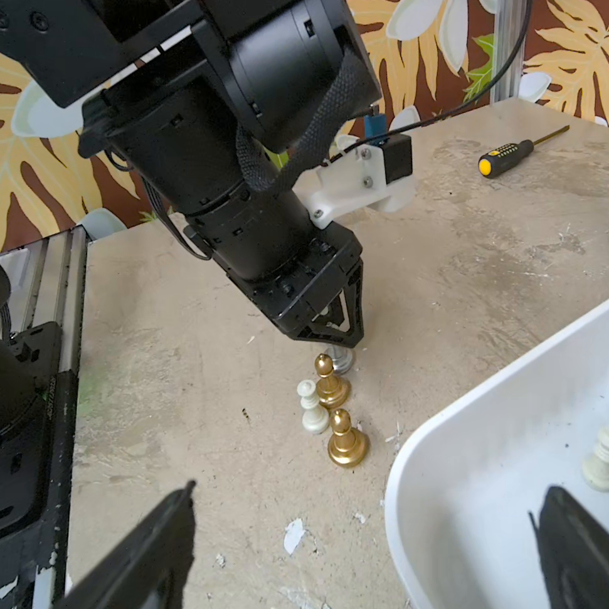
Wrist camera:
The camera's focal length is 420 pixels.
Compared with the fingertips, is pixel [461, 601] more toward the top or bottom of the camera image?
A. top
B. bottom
B
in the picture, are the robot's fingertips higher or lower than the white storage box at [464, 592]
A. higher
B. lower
A
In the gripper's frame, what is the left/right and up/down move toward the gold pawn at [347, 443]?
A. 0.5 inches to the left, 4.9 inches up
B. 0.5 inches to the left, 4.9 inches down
B
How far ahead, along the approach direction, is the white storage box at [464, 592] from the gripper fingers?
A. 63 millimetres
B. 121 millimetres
A
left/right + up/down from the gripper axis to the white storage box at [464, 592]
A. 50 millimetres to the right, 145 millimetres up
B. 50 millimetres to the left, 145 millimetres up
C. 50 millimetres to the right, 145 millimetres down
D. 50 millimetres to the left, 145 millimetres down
C
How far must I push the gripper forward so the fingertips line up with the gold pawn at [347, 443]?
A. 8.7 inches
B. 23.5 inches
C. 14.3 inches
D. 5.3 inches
D
